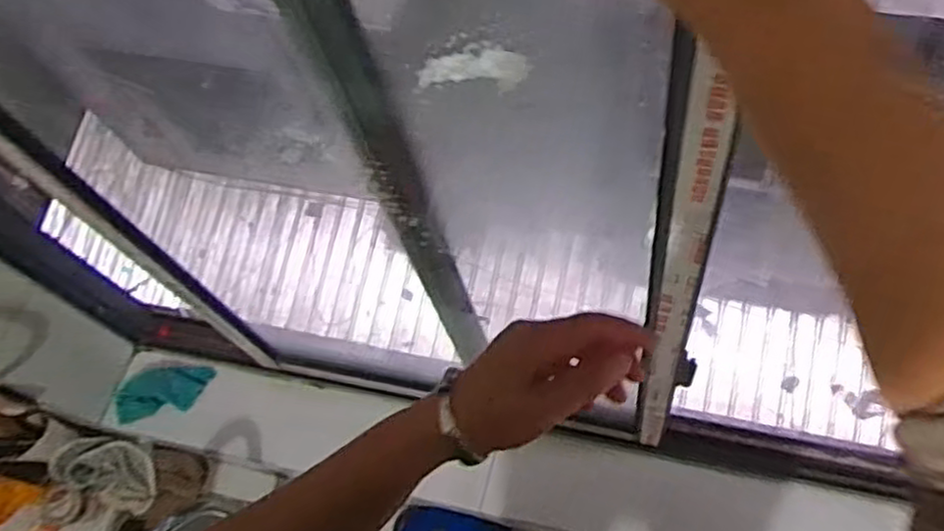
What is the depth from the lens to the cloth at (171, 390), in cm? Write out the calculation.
Edge pixels: (114, 399), (215, 376)
Real size across the line of sight ~ 19.3 cm
Size in pixels = sqrt((215 - 114)**2 + (399 - 376)**2) = 104 px
Focal length ~ 730 px
Distance = focal length * real size / size in pixels = 730 * 19.3 / 104 = 135.5 cm
